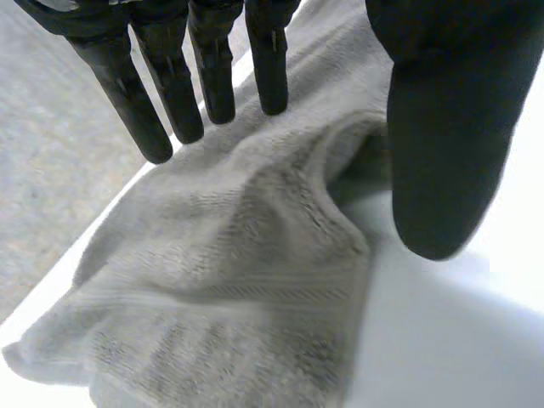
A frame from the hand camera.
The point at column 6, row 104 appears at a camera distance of 0.52 m.
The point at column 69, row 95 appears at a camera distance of 0.57 m.
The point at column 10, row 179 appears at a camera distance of 0.54 m.
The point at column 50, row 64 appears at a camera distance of 0.55 m.
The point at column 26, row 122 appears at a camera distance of 0.54 m.
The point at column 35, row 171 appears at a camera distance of 0.56 m.
